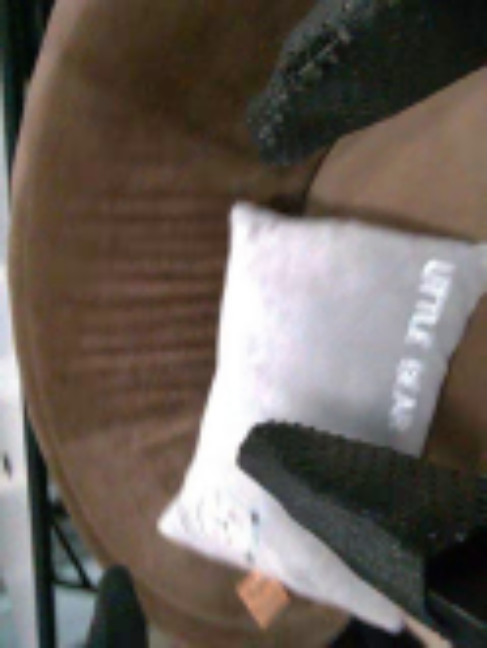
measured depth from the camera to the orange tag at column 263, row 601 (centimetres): 48
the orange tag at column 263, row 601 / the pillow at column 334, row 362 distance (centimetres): 31
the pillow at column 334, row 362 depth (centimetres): 38
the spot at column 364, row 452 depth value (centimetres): 8
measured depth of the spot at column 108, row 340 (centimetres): 55
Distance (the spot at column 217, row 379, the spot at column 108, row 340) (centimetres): 18
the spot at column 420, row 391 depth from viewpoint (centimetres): 37
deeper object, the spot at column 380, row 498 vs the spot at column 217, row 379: spot at column 217, row 379
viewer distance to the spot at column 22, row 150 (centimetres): 50
